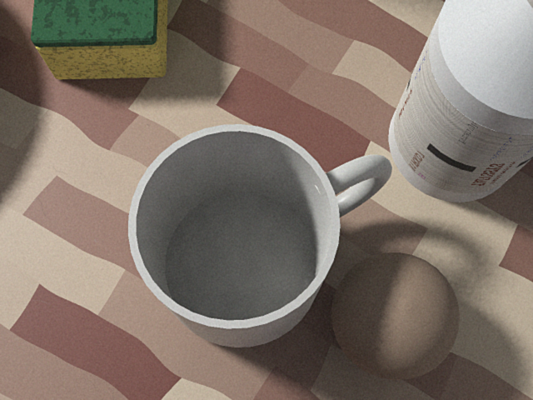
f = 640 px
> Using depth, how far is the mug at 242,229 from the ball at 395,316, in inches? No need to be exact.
approximately 4 inches
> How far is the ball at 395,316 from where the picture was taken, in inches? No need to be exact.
approximately 10 inches
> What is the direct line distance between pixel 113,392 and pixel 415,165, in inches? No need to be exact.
approximately 7 inches
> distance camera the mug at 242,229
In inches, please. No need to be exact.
approximately 13 inches
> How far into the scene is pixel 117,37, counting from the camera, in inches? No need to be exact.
approximately 13 inches
